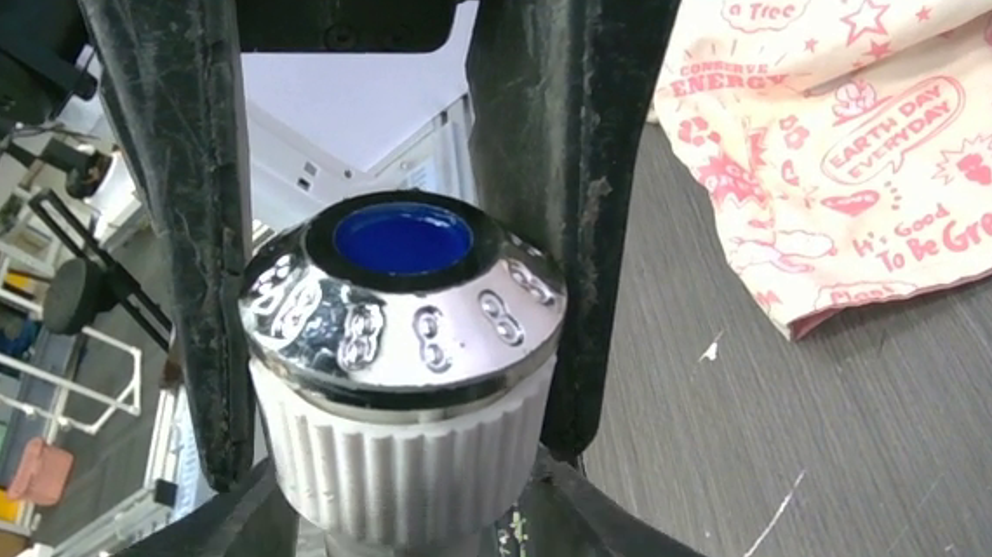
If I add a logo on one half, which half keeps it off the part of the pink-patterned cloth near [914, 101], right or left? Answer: left
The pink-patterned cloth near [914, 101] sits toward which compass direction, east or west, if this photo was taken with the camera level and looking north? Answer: east
